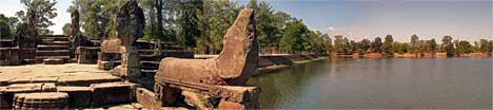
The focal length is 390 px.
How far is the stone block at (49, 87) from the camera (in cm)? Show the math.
Edges: (41, 87), (56, 87)
Physical span ≈ 27.8 cm
Apparent span = 56 - 41 = 15 px
Depth = focal length * physical span / apparent span = 390 * 27.8 / 15 = 722.8 cm
